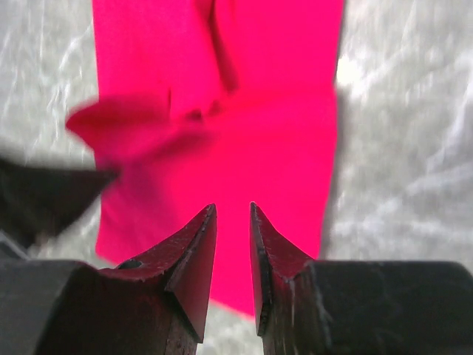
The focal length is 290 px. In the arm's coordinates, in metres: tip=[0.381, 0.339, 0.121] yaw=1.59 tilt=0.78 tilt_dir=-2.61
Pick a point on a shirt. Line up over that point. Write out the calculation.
Shirt: pixel (274, 148)
Going straight down, the gripper lands at: (288, 176)
Gap right in the image ~ -0.012 m
Gap up in the image ~ 0.021 m
Image right, in the arm's axes = (cos(yaw), sin(yaw)) = (cos(1.59), sin(1.59)) = (-0.019, 1.000)
Image up, in the arm's axes = (-sin(yaw), cos(yaw)) = (-1.000, -0.019)
Move = gap right * image right + gap up * image up = -0.012 * (-0.019, 1.000) + 0.021 * (-1.000, -0.019) = (-0.021, -0.012) m
Goal = tip + move = (0.381, 0.339) + (-0.021, -0.012) = (0.360, 0.327) m
Distance to move = sqrt((-0.021)**2 + (-0.012)**2) = 0.024 m
Already lined up (within 0.02 m)? 0.024 >= 0.02, so no
